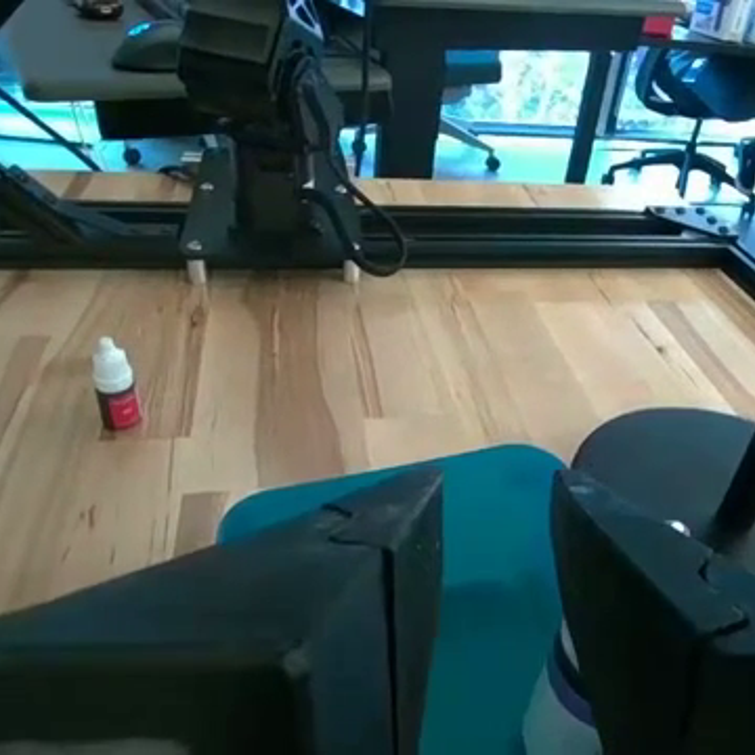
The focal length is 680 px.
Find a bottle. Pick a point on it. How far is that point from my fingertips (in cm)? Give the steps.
Where the fingertips would meet: at (504, 495), depth ≈ 10.9 cm
Bottle: at (114, 374), depth ≈ 32.4 cm
Ahead = object depth - fingertip depth = 32.4 - 10.9 = 21.5 cm
Right of the fingertips ≈ -16.7 cm
Down from the fingertips ≈ -2.1 cm
Total distance = √(ahead² + right² + down²) = √(21.5² + (-16.7)² + (-2.1)²) = 27.3 cm
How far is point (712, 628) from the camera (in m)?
0.059
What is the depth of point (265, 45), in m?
0.392
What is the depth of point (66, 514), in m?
0.296
